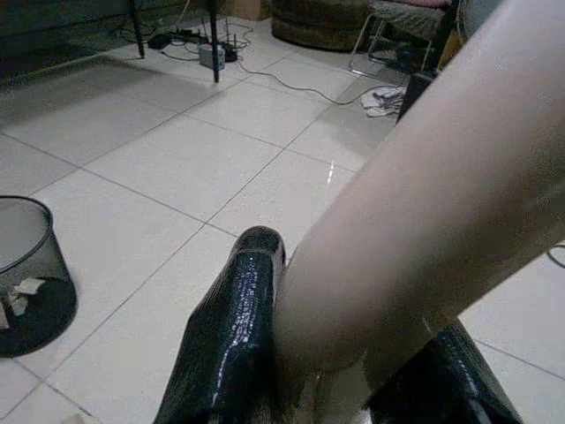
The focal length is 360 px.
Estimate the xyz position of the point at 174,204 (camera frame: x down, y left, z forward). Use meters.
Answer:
(-0.016, 0.334, 1.112)

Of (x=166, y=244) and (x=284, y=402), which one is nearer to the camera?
(x=284, y=402)

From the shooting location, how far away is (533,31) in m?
0.063

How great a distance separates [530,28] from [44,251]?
785 mm

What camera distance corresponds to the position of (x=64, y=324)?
30.72 inches

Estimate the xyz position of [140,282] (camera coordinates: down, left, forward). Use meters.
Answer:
(0.179, 0.348, 0.885)

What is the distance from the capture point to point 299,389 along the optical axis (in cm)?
6.3

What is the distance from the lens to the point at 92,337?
77.0cm

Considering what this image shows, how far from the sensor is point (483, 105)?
0.207 ft

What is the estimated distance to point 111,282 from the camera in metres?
0.878

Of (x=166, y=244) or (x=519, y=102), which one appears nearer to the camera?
(x=519, y=102)

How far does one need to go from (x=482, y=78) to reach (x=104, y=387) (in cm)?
82.6

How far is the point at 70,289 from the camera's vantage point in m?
0.791

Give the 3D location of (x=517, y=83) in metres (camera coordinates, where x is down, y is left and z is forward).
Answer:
(-0.022, -0.040, 0.061)

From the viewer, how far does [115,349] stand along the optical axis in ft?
2.478

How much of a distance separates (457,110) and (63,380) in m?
0.860

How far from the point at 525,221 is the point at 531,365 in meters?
0.964

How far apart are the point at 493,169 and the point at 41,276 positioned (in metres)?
0.805

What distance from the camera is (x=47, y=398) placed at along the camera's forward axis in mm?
677
